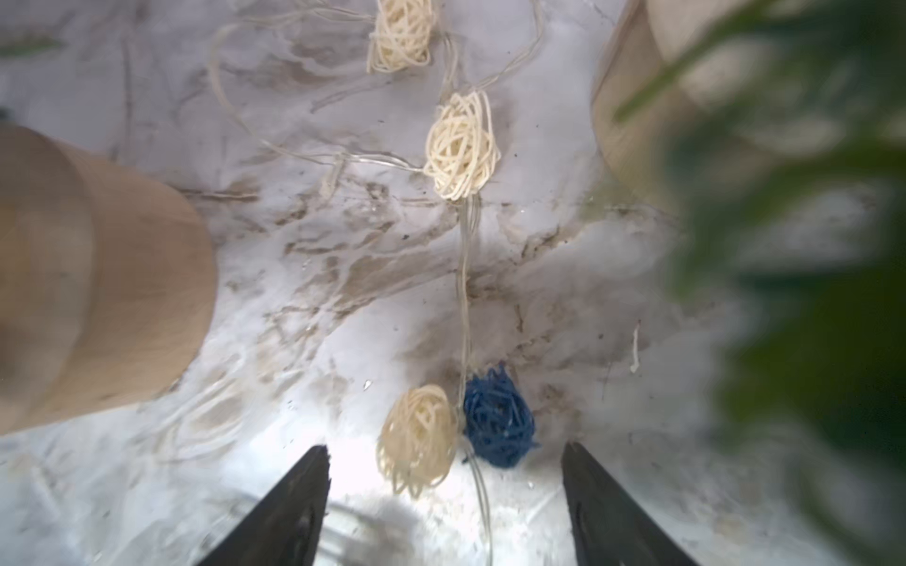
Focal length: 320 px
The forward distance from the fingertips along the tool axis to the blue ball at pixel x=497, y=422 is 1.8 centimeters.
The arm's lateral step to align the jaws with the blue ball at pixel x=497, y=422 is 1.7 centimeters to the right.
